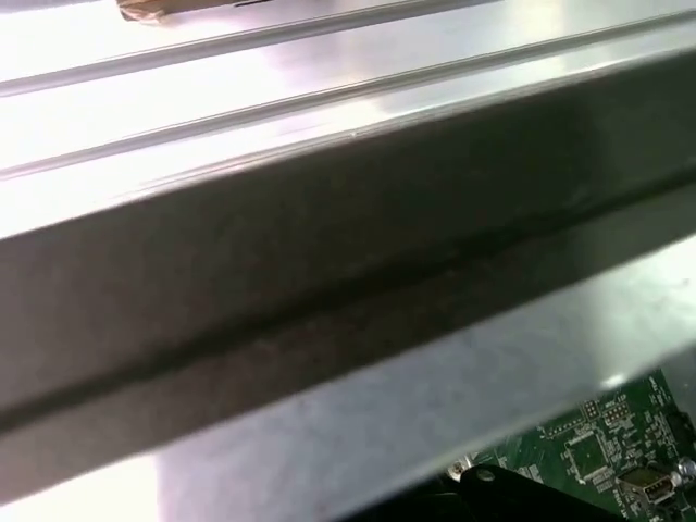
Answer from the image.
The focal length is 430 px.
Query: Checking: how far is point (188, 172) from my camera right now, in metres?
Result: About 0.193 metres
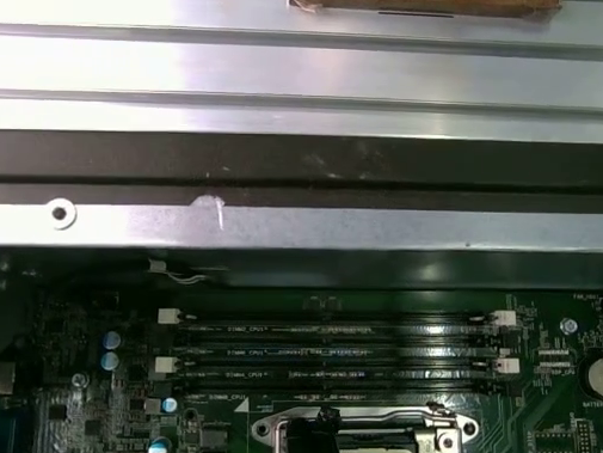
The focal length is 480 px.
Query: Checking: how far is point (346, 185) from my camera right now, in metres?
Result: About 0.077 metres
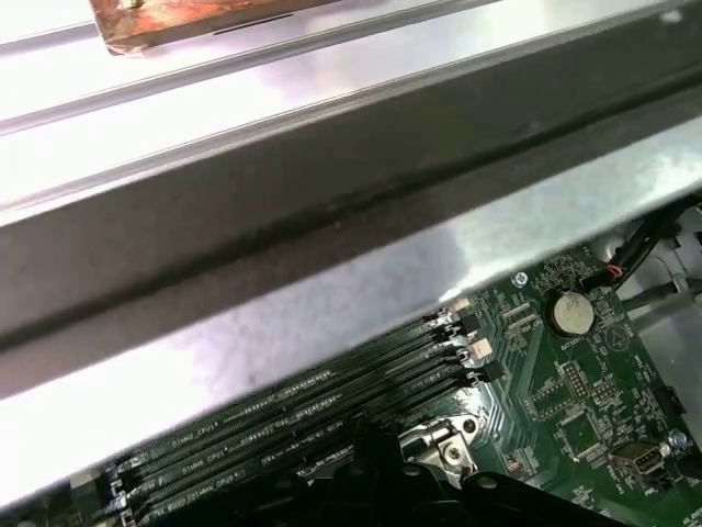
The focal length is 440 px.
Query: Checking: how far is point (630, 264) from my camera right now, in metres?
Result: About 0.221 metres
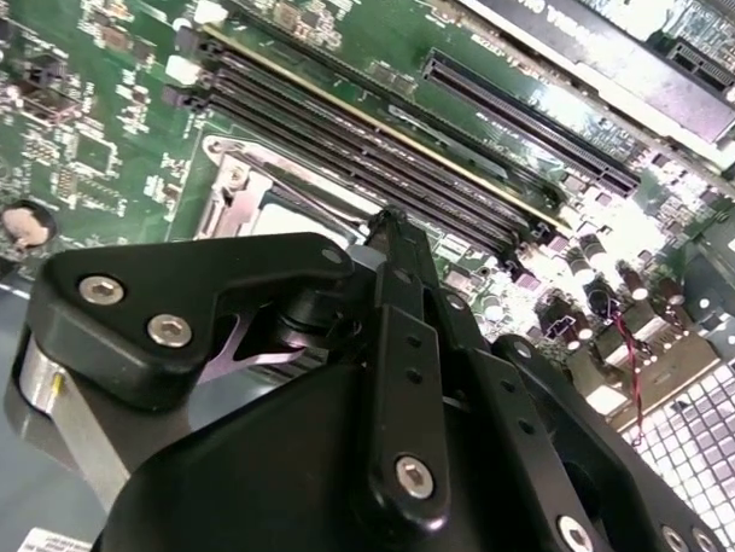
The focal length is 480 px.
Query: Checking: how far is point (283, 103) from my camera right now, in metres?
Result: About 0.175 metres
